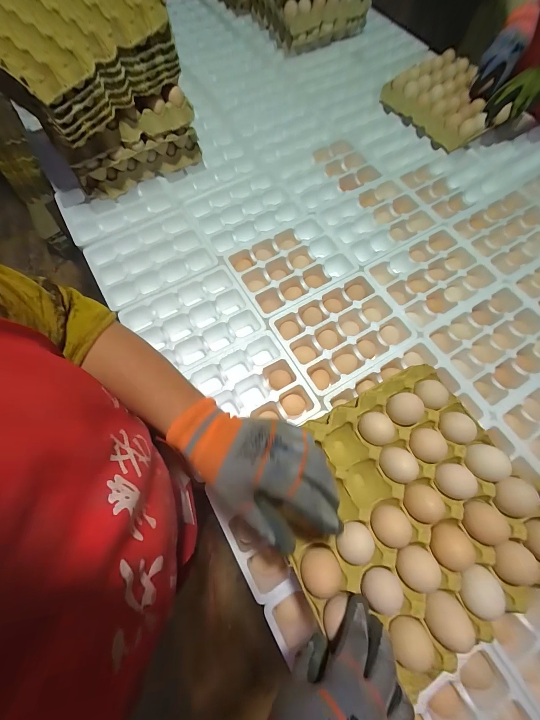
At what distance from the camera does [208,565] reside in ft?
3.832

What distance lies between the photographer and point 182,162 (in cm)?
67.2

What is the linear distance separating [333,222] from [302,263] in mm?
120

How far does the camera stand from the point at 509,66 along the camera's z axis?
24.94 inches

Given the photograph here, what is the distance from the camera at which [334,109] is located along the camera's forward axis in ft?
2.493

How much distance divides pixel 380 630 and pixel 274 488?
18.2cm

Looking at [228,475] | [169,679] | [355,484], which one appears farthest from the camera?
[169,679]

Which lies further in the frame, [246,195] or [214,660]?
[214,660]

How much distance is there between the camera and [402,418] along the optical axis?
36.9cm

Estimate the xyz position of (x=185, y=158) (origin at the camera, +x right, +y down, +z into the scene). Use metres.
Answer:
(-0.202, -0.484, 0.664)

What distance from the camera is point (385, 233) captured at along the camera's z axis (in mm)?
621

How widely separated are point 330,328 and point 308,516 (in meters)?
0.394

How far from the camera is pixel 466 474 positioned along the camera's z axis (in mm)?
335

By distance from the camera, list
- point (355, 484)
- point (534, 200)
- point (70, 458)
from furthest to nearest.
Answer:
point (534, 200) > point (355, 484) > point (70, 458)

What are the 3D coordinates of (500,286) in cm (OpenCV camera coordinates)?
(47.9, -15.3, 57.7)

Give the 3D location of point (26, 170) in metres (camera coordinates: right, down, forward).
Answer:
(-1.187, -0.922, 1.352)

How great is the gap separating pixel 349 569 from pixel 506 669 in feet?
0.985

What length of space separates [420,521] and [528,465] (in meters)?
0.282

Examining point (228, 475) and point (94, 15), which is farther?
point (94, 15)

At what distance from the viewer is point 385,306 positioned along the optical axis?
579 mm

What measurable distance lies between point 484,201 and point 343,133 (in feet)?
1.274

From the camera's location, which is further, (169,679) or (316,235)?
(169,679)

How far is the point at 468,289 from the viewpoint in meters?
0.594
